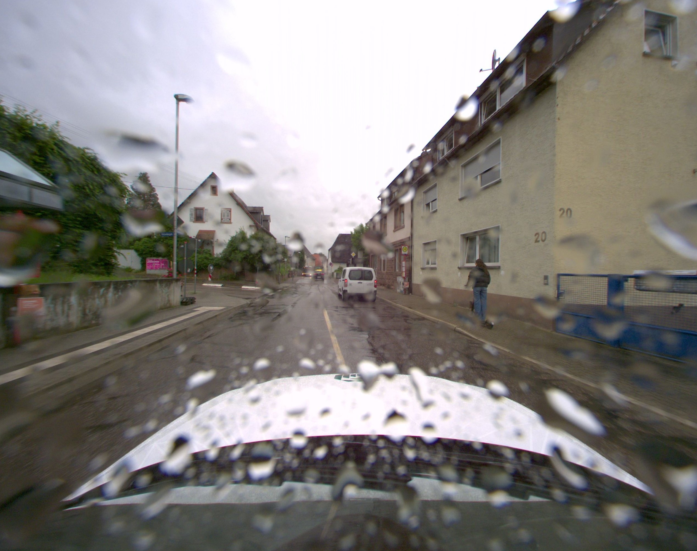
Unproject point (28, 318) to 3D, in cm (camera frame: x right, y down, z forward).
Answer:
(-564, 75, 482)

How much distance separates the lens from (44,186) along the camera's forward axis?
400 cm

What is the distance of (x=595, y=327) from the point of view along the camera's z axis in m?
5.90

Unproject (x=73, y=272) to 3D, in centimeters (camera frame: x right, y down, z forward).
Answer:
(-795, -8, 785)

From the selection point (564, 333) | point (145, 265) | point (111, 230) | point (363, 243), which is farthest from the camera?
point (363, 243)

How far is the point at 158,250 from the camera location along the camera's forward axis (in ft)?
87.1

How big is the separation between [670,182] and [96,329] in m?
15.4

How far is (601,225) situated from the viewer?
7.02 m

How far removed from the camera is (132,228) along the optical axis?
9896 mm

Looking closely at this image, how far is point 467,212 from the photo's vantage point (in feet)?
35.2

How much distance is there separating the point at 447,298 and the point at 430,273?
207 centimetres

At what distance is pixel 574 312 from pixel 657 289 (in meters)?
1.64

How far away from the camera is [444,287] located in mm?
12558

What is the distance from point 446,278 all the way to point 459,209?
10.2ft

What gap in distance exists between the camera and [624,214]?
7099 millimetres

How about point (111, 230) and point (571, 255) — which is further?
point (111, 230)

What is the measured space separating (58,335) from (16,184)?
3460 mm

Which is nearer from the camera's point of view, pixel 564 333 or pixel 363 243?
pixel 564 333

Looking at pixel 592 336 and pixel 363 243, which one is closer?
pixel 592 336

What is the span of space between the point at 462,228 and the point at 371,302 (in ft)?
18.2

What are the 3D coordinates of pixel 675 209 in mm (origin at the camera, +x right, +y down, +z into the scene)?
(9151, -1819, 7308)

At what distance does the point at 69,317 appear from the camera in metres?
5.90

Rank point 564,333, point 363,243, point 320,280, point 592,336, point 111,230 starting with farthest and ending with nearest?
point 363,243 → point 320,280 → point 111,230 → point 564,333 → point 592,336
